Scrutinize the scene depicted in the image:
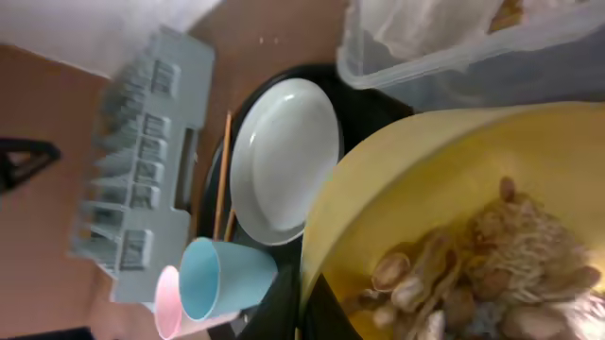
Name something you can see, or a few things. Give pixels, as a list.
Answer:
- bowl (426, 179)

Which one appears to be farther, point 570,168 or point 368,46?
point 368,46

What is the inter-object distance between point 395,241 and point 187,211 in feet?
1.544

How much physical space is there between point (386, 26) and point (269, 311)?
188 mm

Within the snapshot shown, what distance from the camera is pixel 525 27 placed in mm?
117

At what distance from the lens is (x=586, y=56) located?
0.178m

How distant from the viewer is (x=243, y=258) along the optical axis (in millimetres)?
311

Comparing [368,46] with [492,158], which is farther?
[368,46]

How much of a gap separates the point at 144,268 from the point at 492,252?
49.4cm

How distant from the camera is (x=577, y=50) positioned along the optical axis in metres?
0.181

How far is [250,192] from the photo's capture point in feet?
1.299

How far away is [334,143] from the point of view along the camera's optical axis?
1.017 ft

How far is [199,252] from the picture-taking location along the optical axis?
0.318 m

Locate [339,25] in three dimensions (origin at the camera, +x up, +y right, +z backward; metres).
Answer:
(0.161, 0.045, -0.345)

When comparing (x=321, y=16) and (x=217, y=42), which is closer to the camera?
(x=321, y=16)

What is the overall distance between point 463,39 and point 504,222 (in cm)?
12.8

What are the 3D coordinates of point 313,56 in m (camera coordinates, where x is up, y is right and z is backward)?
(0.135, 0.016, -0.368)

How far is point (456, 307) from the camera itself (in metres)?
0.136
